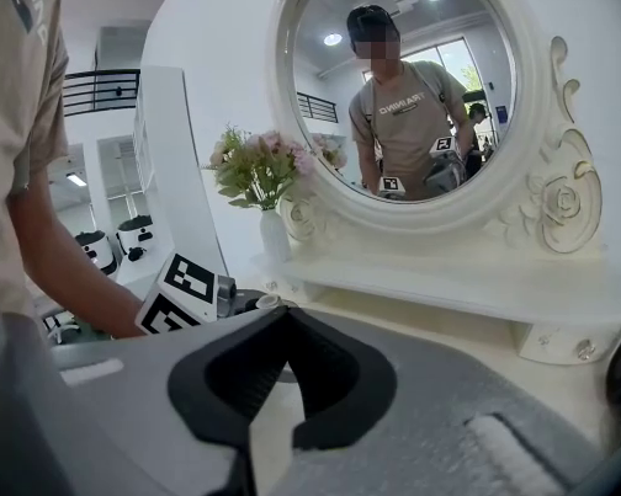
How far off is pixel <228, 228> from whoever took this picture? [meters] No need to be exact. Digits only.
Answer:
0.87
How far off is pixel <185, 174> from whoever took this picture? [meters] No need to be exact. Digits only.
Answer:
0.82
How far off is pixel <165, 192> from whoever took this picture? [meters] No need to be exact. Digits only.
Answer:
0.76
